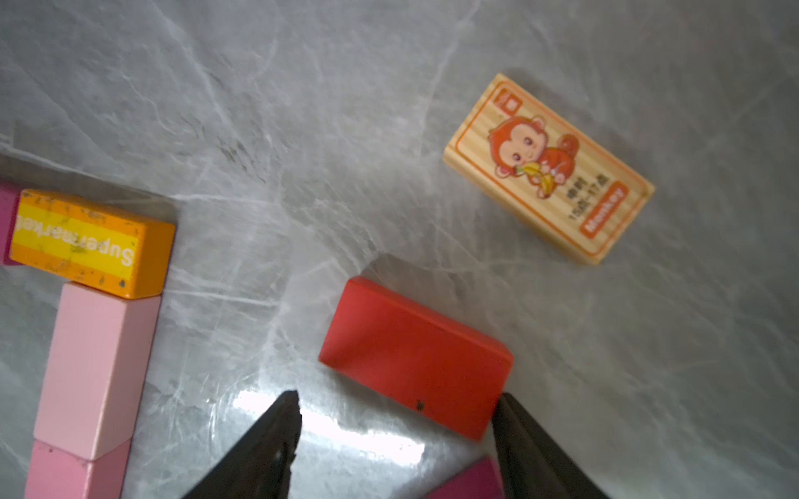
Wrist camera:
| the deeper pink block at (478, 482) vertical offset from gripper line, gripper frame | down 27 mm |
| forward distance from fingertips along the gripper's axis to the yellow block at (104, 246) | 33 mm |
| the deeper pink block at (478, 482) left/right from fingers | right 29 mm |
| end effector advance needed to reach the red block at (423, 359) | 5 mm |
| lateral correction for the yellow block at (104, 246) | left |
